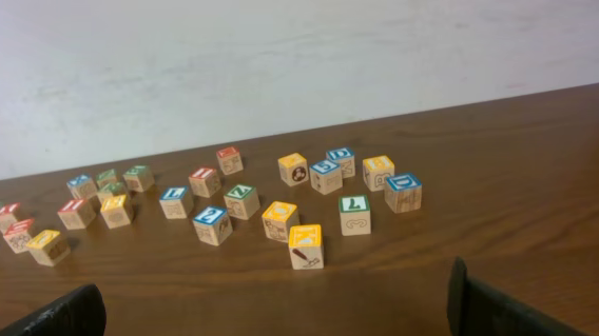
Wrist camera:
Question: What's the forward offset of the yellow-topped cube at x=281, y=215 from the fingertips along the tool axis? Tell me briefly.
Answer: The yellow-topped cube at x=281, y=215: 0.246 metres.

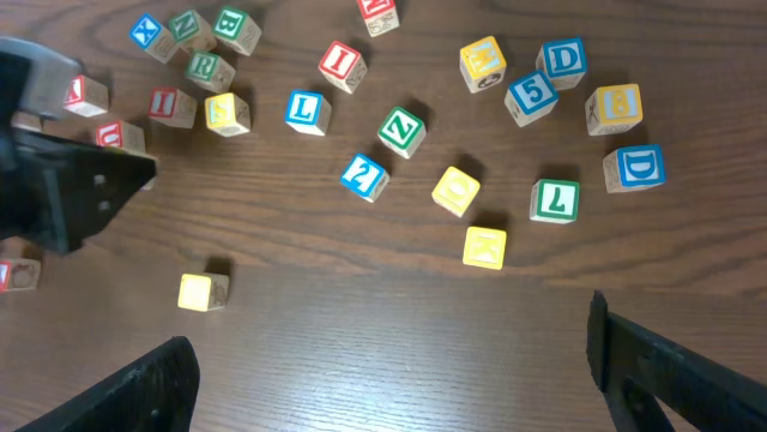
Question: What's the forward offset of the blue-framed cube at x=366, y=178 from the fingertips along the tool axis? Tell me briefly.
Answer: The blue-framed cube at x=366, y=178: 0.241 metres.

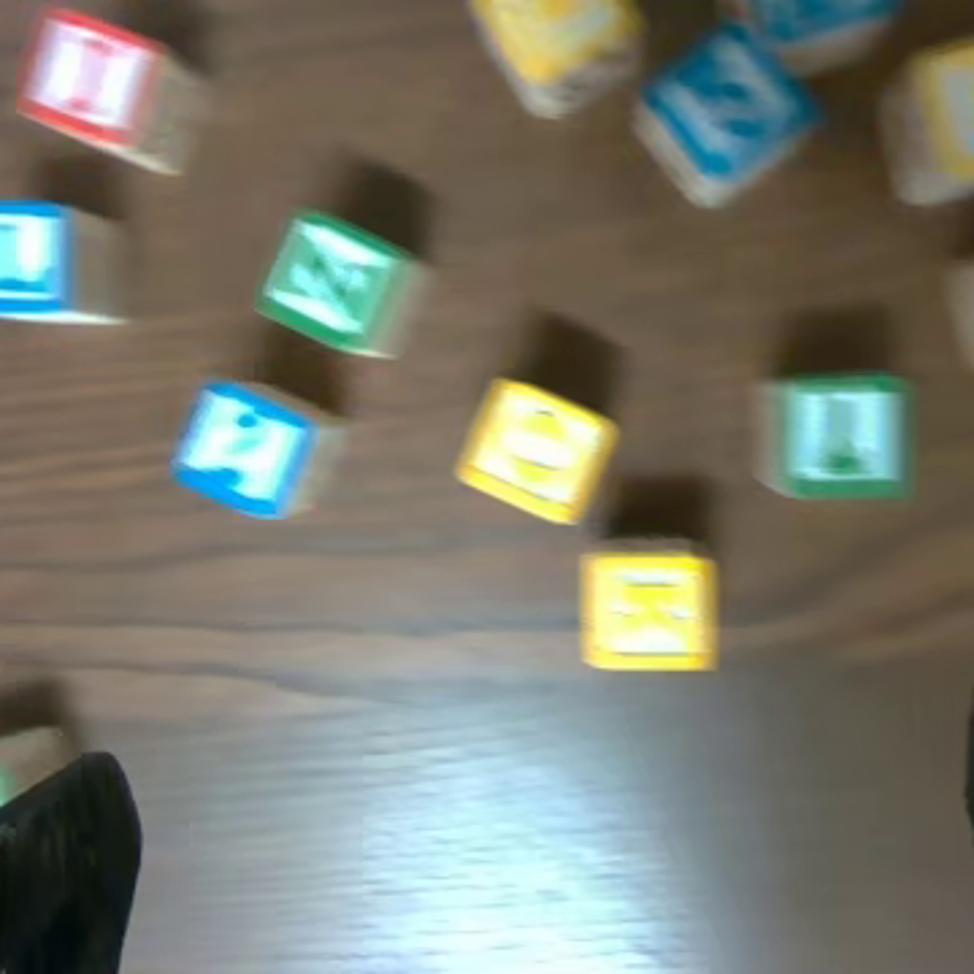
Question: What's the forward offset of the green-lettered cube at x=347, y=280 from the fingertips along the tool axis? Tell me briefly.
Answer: The green-lettered cube at x=347, y=280: 0.161 metres.

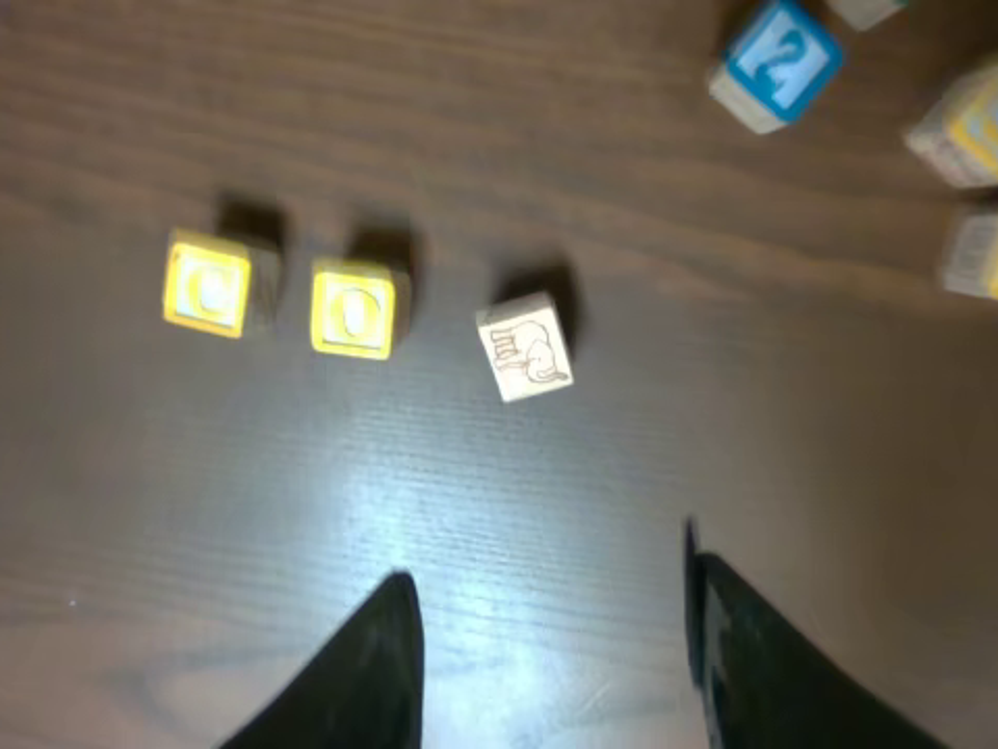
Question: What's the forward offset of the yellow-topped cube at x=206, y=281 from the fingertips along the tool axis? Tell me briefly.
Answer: The yellow-topped cube at x=206, y=281: 0.167 metres.

